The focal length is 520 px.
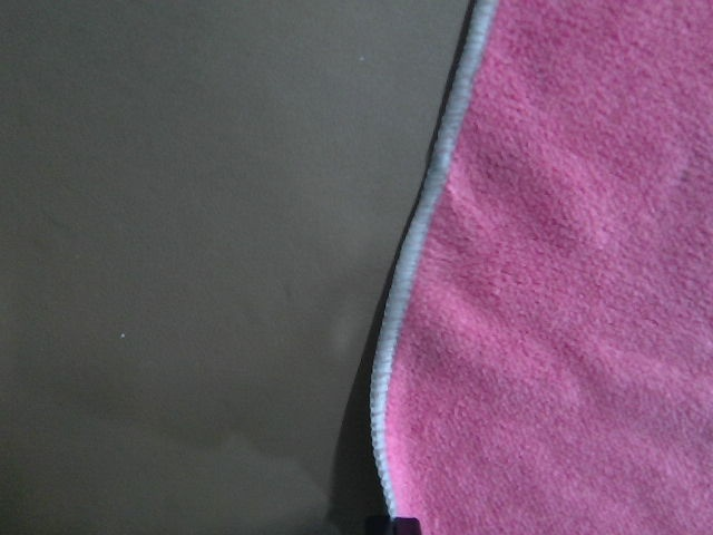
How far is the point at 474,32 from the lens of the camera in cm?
15.2

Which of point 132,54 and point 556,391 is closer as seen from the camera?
point 132,54

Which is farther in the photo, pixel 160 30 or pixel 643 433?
pixel 643 433

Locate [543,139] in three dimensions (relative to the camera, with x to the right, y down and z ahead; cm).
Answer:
(5.7, -4.0, 15.8)

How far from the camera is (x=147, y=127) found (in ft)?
0.491

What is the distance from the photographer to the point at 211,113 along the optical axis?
5.93 inches

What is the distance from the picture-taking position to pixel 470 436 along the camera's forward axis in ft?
0.565

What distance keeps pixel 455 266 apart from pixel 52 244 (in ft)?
0.396

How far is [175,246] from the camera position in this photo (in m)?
0.156

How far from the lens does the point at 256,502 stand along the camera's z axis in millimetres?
171

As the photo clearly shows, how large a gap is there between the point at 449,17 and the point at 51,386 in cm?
16.4

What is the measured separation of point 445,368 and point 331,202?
0.211 ft

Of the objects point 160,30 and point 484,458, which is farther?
point 484,458

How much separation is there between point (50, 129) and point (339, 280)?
0.307 ft

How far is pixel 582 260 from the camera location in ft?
0.540

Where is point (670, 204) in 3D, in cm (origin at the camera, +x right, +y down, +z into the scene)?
(9.9, -2.1, 16.4)

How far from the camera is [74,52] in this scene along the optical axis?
14.5cm

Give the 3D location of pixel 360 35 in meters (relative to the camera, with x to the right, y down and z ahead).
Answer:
(0.001, -0.069, 0.151)

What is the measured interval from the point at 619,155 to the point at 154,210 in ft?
0.468

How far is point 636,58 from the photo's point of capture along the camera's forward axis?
0.513 feet
